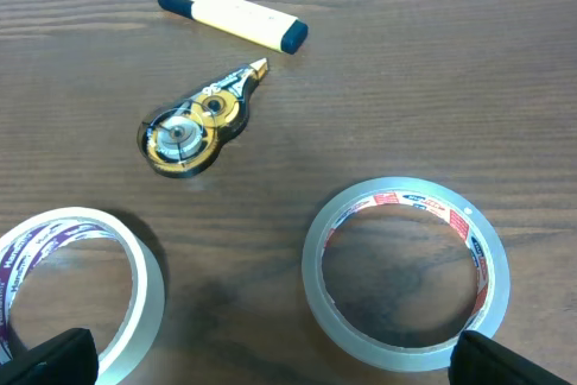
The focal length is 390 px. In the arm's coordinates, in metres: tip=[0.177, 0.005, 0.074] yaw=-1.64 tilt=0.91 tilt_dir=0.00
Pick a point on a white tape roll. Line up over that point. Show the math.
White tape roll: pixel (62, 226)
Going straight down, the gripper lands at: (284, 373)
Error right in the image ≈ -0.114 m
Error up in the image ≈ 0.068 m
Image right, in the arm's axes = (cos(yaw), sin(yaw)) = (cos(-1.64), sin(-1.64)) = (-0.069, -0.998)
Image up, in the arm's axes = (-sin(yaw), cos(yaw)) = (0.998, -0.069)
Move = error right * image right + error up * image up = -0.114 * (-0.069, -0.998) + 0.068 * (0.998, -0.069) = (0.076, 0.109) m
New position = tip + move = (0.177, 0.005) + (0.076, 0.109) = (0.253, 0.114) m
Length of the move = sqrt(0.076^2 + 0.109^2) = 0.133 m
Lined up to begin with (within 0.02 m)? 0.133 >= 0.02, so no
